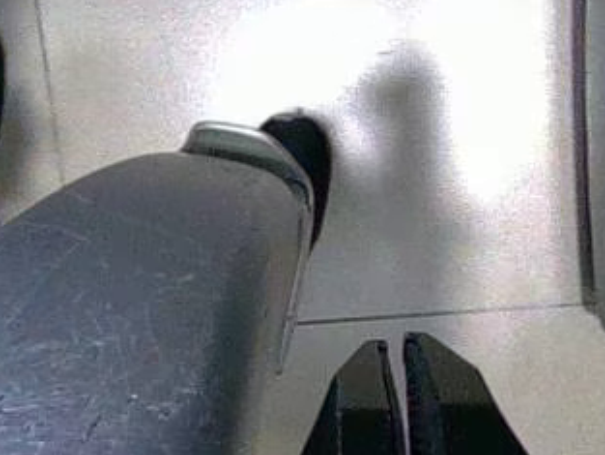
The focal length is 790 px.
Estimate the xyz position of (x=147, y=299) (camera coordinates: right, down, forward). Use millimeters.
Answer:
(-27, 13, 136)

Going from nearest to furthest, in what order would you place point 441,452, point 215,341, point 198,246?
1. point 441,452
2. point 215,341
3. point 198,246

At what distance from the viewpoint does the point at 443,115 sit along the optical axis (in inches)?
23.76

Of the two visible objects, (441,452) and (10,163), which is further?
(10,163)

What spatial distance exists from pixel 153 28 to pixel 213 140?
0.356 m

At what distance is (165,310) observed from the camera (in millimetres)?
133

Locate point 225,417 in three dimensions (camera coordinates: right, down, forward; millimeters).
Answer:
(-12, 30, 123)

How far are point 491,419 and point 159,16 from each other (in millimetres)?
564

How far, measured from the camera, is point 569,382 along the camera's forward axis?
631mm

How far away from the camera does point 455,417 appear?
84mm

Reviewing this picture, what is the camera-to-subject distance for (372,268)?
62.6 centimetres

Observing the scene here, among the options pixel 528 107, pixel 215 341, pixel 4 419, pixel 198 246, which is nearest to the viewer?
pixel 4 419

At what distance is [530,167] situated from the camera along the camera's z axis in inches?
23.89

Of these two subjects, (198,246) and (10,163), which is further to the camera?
(10,163)

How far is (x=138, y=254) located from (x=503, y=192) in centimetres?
50.0

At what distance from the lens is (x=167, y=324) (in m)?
0.130

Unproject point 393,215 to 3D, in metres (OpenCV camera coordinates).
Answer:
(0.072, -0.009, 0.618)

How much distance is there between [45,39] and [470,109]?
33.4 cm

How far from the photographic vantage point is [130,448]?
104 millimetres

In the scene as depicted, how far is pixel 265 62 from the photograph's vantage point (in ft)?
1.982

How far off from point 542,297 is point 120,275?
21.05 inches

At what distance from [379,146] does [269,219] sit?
0.416 meters
